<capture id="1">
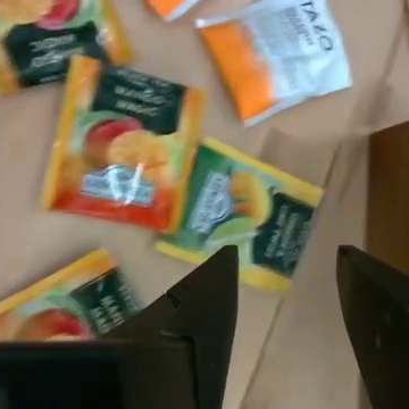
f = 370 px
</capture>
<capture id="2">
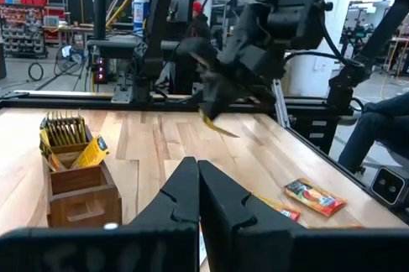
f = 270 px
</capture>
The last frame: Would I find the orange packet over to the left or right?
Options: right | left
right
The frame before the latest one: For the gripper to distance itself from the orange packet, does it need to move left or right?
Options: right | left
right
